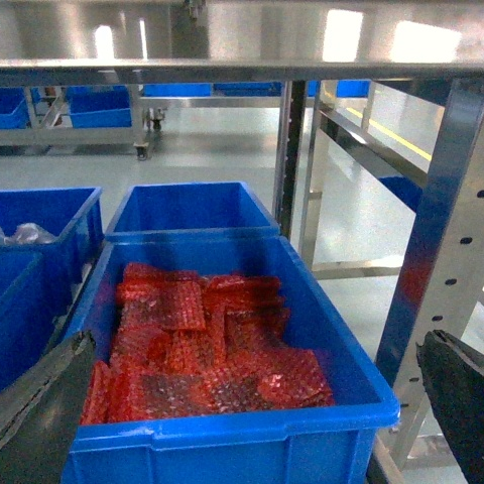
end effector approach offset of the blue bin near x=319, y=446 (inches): 6.5
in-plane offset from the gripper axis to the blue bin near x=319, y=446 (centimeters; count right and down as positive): [8.5, 28.6]
